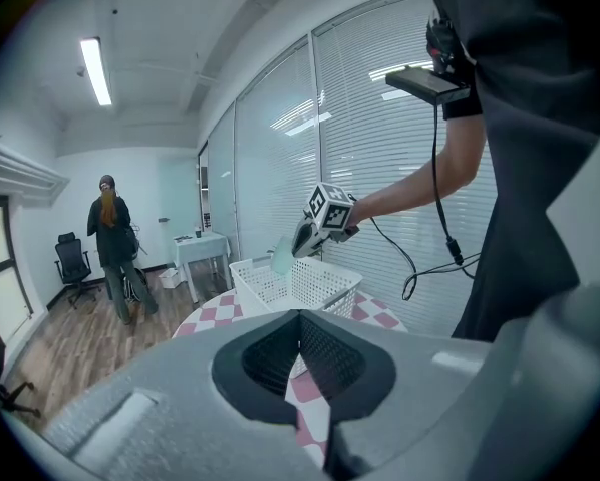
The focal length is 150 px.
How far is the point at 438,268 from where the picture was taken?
0.467 metres

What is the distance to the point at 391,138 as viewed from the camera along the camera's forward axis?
498 mm

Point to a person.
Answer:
[112,246]

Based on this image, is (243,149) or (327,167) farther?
(243,149)

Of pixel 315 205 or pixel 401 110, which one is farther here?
pixel 401 110

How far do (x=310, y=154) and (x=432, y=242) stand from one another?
73.5 centimetres

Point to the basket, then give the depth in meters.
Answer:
[305, 280], 0.559 meters

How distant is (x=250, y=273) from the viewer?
53.2cm

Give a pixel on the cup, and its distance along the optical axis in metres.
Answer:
[281, 255], 0.410 metres

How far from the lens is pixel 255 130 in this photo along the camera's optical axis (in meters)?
1.107

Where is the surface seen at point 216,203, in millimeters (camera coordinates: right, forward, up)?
(-1211, 2001, 534)

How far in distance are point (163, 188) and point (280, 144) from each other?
9.935 ft

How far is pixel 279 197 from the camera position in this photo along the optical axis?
3.335ft

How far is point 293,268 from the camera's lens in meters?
0.610

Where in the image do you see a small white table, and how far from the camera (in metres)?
[202,250], 1.646 metres

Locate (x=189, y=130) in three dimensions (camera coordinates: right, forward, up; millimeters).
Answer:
(-2477, 2471, 2447)

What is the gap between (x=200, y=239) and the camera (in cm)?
174.5

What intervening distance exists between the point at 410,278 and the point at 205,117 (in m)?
3.741

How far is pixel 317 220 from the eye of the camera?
293 millimetres

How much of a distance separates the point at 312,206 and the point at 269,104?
1.206 metres

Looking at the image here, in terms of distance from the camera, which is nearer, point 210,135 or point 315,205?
point 315,205
